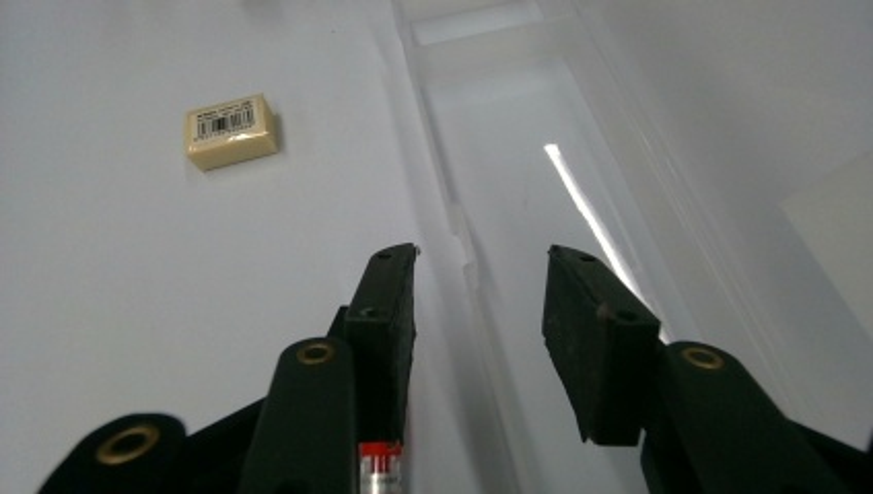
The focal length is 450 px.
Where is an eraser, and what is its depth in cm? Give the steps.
Location: (229, 128)
Opposite edges: (186, 143), (272, 123)
Apparent span = sqrt((272 - 186)^2 + (143 - 123)^2) = 88 px
True span ≈ 3.4 cm
Depth = focal length * true span / apparent span = 450 * 3.4 / 88 = 17.4 cm
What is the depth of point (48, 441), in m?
0.14
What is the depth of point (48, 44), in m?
0.23
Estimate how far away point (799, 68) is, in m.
0.18
